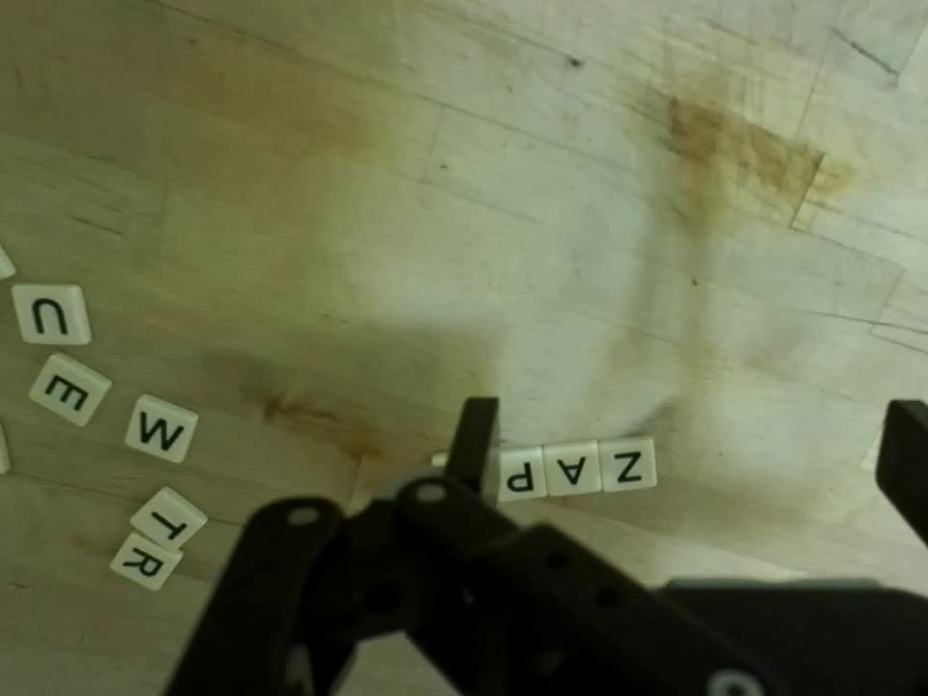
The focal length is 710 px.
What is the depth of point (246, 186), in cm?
20.8
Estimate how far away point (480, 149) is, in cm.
20.5
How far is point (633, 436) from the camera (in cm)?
24.2
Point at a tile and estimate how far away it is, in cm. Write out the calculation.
Position in the image: (51, 312)
Opposite edges: (16, 314), (87, 314)
Span in the image = 87 − 16 = 71 px
True span ≈ 2.0 cm
Depth = focal length × true span ÷ span in the image = 710 × 2.0 ÷ 71 = 20.0 cm
